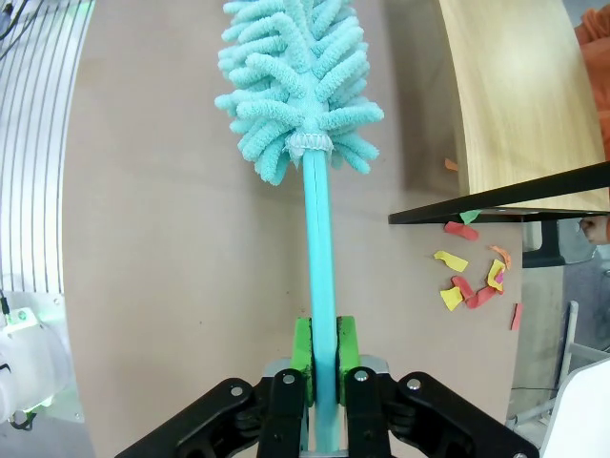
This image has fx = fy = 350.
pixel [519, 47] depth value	24 cm
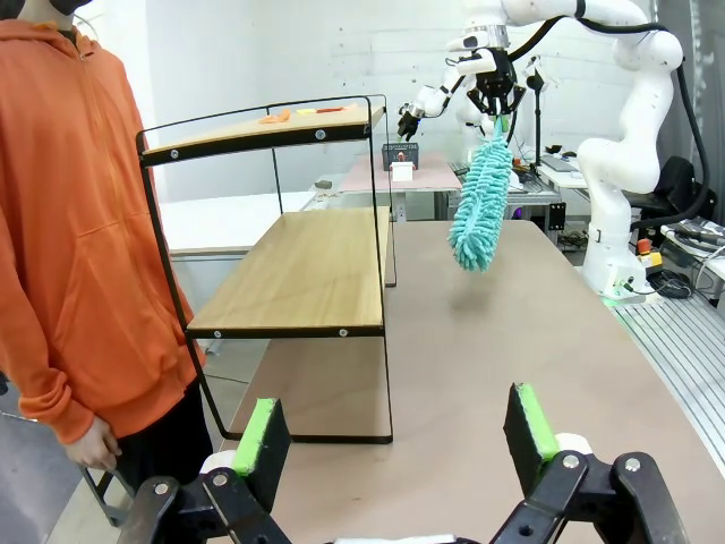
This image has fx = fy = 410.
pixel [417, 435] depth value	45 cm
